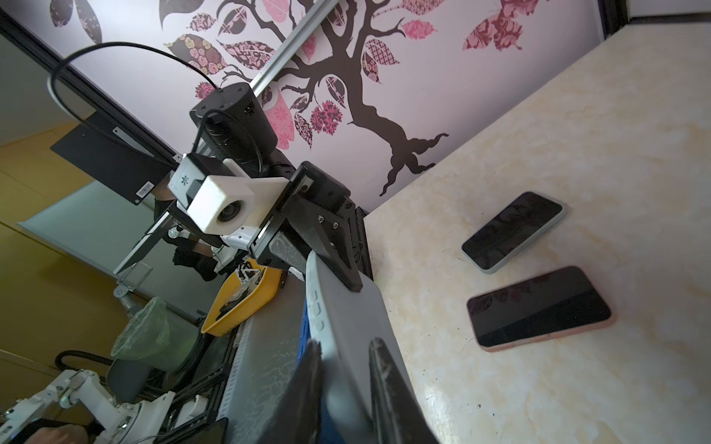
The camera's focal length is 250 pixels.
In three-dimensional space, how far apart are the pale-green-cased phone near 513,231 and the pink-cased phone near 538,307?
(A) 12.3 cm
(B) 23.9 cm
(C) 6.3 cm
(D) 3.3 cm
(A)
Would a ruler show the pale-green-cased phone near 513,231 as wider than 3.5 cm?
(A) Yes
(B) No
(A)
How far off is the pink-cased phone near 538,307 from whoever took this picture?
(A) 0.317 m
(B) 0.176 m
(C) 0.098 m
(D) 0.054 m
(A)
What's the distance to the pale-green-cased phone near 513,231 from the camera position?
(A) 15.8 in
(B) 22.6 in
(A)
